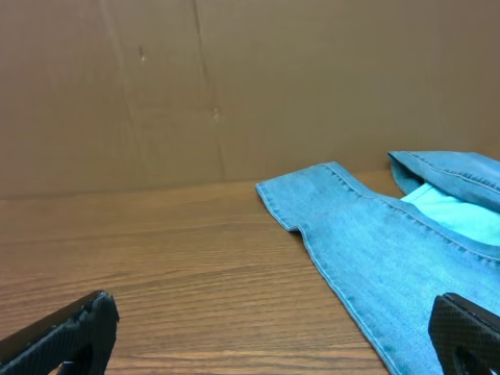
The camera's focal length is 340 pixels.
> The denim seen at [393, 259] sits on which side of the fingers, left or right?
Right
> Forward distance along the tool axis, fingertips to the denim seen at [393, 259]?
Approximately 24.4 cm
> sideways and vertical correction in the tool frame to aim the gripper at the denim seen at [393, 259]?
13.6 cm right / 16.5 cm down
